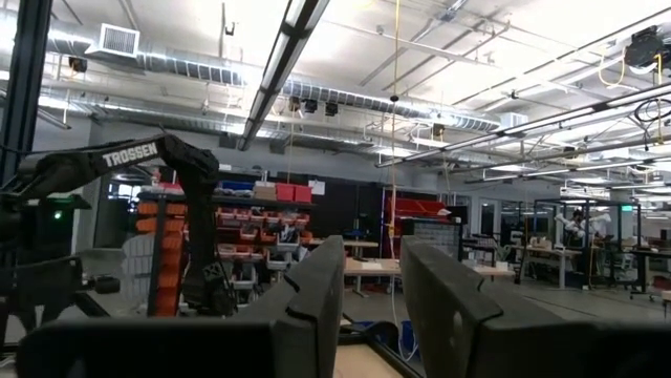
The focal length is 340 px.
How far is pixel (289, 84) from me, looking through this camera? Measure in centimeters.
364.3 centimeters.
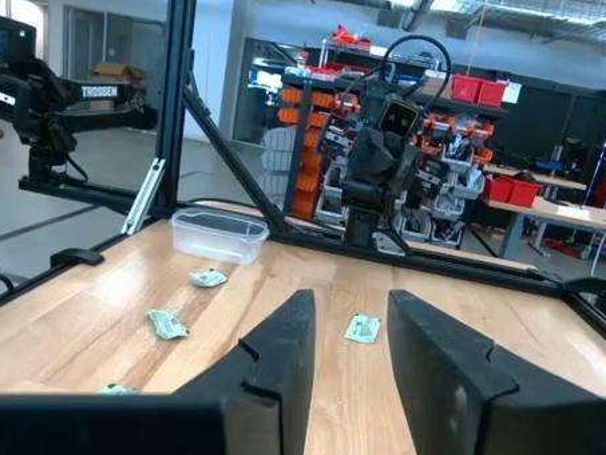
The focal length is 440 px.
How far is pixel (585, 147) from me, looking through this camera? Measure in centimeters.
375.0 centimeters.
